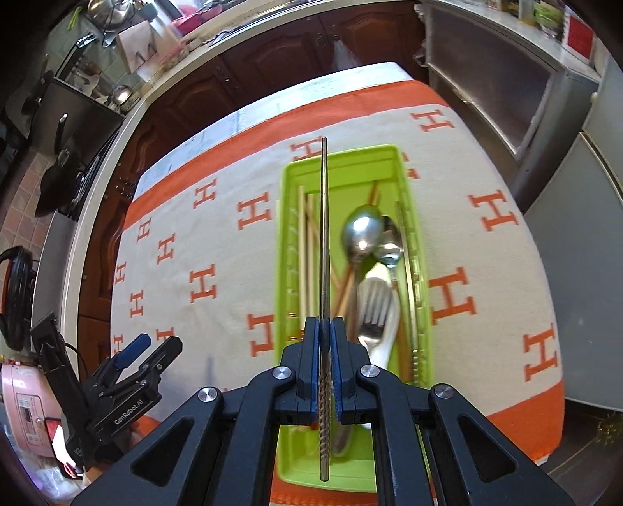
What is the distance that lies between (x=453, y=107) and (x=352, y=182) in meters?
0.78

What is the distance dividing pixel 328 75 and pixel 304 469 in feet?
1.92

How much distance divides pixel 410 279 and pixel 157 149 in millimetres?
964

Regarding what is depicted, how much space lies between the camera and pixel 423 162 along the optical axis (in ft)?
0.77

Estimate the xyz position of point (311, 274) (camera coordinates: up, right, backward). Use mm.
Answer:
(-7, -9, -225)

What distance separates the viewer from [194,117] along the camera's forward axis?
0.74 meters

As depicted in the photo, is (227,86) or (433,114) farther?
(227,86)

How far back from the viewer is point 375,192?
24.0 cm

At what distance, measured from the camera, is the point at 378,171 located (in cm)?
22.8

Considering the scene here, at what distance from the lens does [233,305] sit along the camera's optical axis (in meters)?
0.25

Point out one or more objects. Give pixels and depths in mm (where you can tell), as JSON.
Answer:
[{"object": "green tray", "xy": [423, 273], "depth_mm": 160}, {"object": "metal chopstick", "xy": [323, 241]}]

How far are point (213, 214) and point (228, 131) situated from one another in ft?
0.66

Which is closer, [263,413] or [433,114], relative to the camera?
[263,413]

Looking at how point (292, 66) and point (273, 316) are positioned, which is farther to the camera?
point (292, 66)

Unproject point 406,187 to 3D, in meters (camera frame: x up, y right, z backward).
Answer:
(0.067, 0.071, -0.185)

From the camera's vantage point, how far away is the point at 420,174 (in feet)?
0.76

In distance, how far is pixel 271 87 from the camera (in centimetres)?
71.2

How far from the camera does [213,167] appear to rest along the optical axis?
34.5 cm
